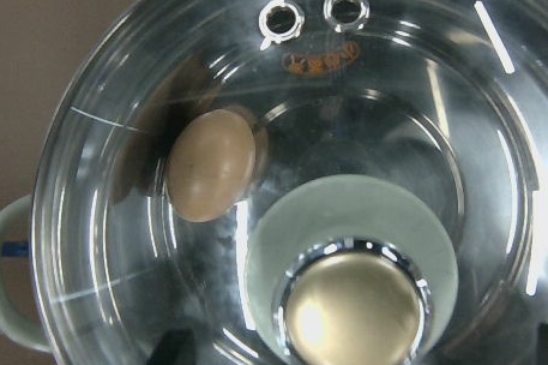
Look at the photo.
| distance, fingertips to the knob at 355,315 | 1.6 cm |
